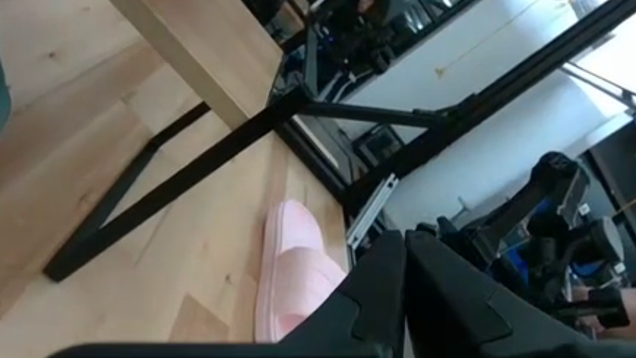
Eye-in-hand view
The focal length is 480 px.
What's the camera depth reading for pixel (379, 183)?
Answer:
about 0.823 m
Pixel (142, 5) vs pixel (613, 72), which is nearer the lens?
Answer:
pixel (142, 5)
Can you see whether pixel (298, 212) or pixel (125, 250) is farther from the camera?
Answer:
pixel (298, 212)
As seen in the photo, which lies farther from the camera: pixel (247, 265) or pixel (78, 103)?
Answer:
pixel (247, 265)
